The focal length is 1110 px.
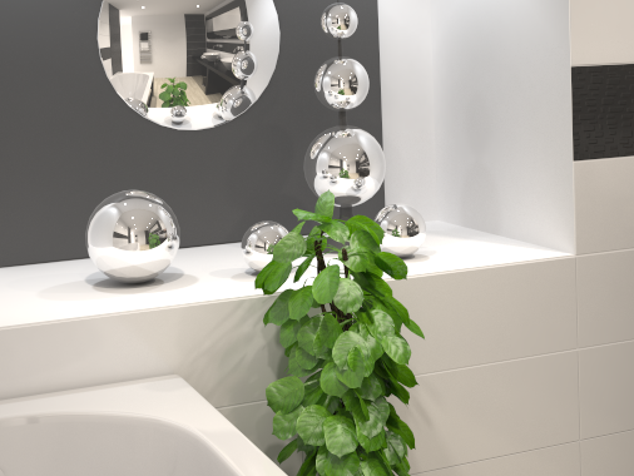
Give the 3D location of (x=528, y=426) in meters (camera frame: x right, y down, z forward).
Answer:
(0.62, 0.55, 3.31)

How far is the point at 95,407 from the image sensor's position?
2608 mm

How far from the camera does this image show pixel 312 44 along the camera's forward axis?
3.76 m

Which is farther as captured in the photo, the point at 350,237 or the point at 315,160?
the point at 315,160

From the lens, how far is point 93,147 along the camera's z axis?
3528mm

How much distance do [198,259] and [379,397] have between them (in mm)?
961

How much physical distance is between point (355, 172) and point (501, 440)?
0.90 meters

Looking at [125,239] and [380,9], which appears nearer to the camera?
[125,239]

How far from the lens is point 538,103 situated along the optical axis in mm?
3385

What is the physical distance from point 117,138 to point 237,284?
79 cm

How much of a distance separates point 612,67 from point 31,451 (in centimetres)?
194

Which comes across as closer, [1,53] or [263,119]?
[1,53]

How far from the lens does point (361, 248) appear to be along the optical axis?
2725mm

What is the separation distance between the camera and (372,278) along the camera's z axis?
2.81m

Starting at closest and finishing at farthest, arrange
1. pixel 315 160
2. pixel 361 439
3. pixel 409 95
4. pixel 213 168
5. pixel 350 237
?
pixel 361 439 → pixel 350 237 → pixel 315 160 → pixel 213 168 → pixel 409 95

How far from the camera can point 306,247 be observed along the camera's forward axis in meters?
2.69

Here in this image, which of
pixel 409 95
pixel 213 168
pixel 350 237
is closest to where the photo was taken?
pixel 350 237

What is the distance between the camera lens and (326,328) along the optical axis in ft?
8.73

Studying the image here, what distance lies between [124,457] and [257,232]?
812mm

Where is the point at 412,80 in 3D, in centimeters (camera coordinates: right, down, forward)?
(34, -56, 396)

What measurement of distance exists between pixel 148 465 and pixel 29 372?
419mm

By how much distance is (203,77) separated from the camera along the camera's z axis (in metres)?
3.59

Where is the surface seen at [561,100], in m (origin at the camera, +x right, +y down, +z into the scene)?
(0.73, -0.41, 3.27)
